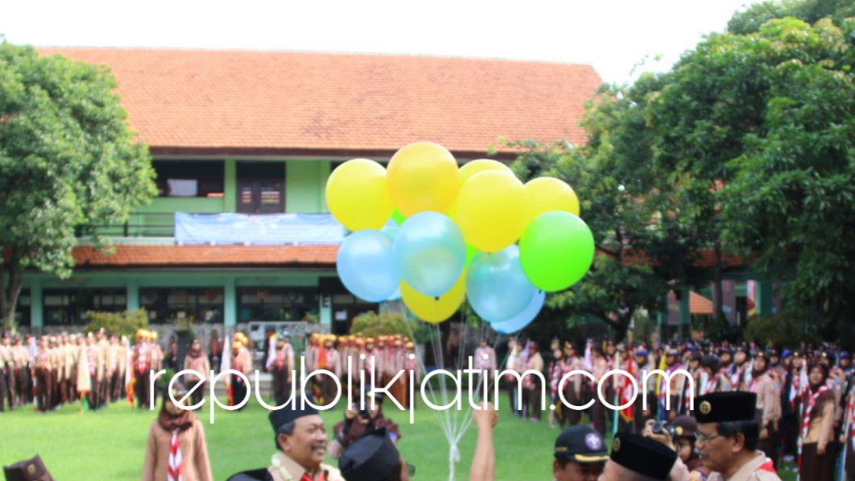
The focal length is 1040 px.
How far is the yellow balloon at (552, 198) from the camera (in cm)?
694.1
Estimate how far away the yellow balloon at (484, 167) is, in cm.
722.7
